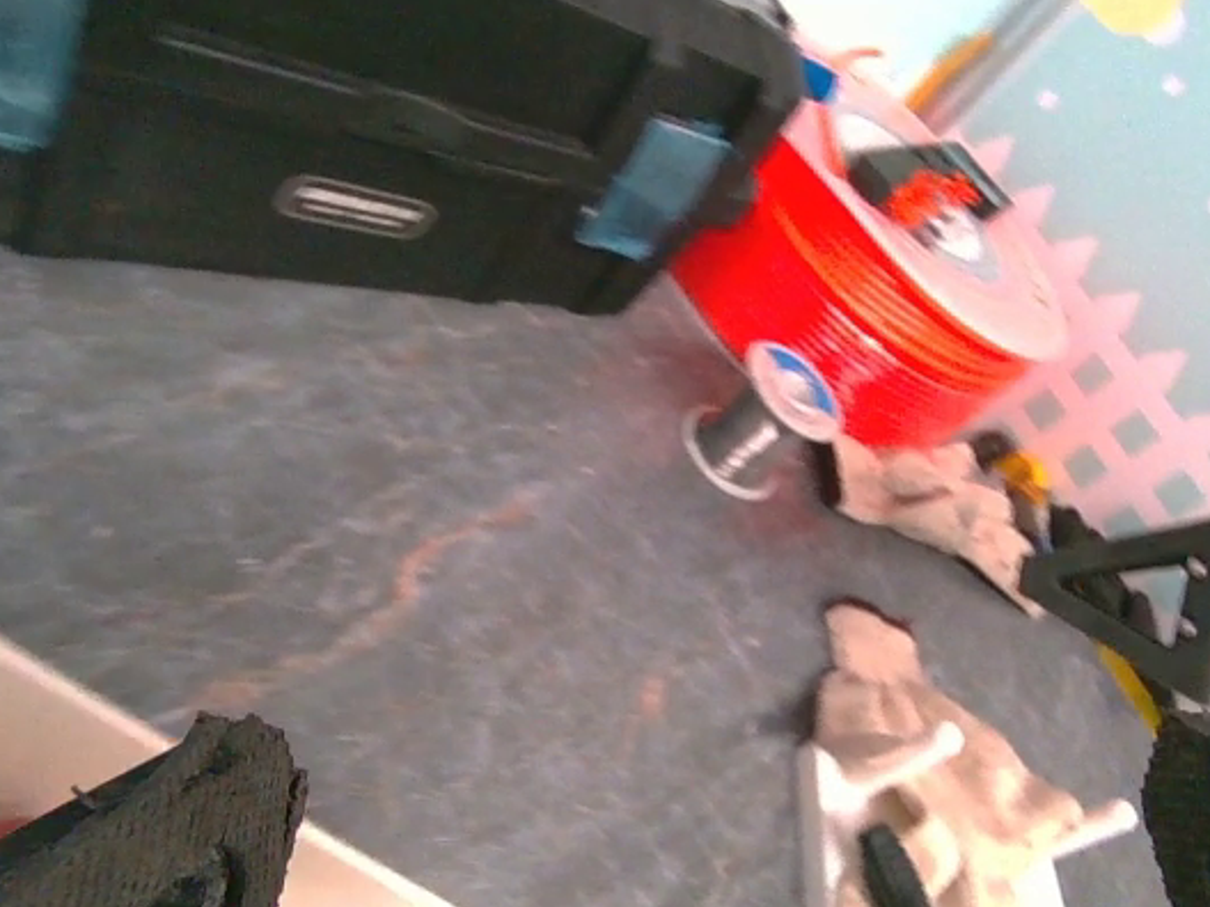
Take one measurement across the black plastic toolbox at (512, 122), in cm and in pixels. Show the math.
True size: about 28.9 cm
Endpoints: (63, 122), (782, 122)
Apparent size = 782 - 63 = 719 px
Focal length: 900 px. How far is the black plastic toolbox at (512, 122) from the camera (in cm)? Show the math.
Distance from the camera = focal length * true size / apparent size = 900 * 28.9 / 719 = 36.2 cm
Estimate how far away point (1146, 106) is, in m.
0.739
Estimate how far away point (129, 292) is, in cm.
34.1
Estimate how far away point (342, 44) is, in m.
0.299
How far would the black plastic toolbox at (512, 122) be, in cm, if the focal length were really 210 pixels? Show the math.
Distance from the camera = focal length * true size / apparent size = 210 * 28.9 / 719 = 8.4 cm
